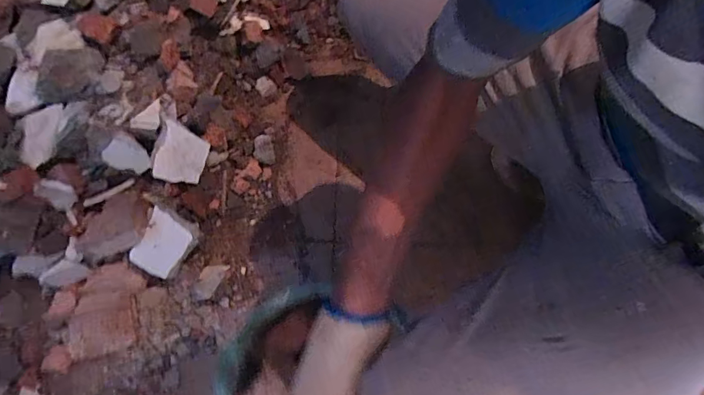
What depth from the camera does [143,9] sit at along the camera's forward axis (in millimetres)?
717

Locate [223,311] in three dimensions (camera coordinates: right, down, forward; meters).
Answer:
(-0.218, 0.194, 0.736)

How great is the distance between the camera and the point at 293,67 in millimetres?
879

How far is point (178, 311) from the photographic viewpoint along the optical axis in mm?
727

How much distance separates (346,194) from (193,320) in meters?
0.336

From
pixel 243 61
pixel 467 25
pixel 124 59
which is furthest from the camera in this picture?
pixel 243 61

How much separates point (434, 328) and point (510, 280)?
9.9 cm

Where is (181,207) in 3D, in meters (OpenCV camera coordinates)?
(-0.299, 0.018, 0.754)

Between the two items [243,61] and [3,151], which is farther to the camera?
[243,61]

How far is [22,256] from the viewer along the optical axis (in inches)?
25.97

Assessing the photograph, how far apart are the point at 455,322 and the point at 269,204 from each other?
0.526 meters

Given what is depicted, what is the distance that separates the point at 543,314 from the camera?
0.353 m

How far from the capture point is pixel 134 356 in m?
0.693

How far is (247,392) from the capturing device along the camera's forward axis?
0.517m

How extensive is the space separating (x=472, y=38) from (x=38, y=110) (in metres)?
0.669

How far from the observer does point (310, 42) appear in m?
0.899

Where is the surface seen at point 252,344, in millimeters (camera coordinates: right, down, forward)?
(-121, 178, 522)

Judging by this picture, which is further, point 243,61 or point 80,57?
point 243,61

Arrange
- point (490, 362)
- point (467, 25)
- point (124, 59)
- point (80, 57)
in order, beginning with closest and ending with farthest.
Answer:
point (490, 362) → point (467, 25) → point (80, 57) → point (124, 59)

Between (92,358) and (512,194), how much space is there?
2.422 feet

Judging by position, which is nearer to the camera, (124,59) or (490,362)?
(490,362)

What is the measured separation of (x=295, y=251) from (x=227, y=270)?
11.9 cm

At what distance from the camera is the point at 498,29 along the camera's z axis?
34.0cm
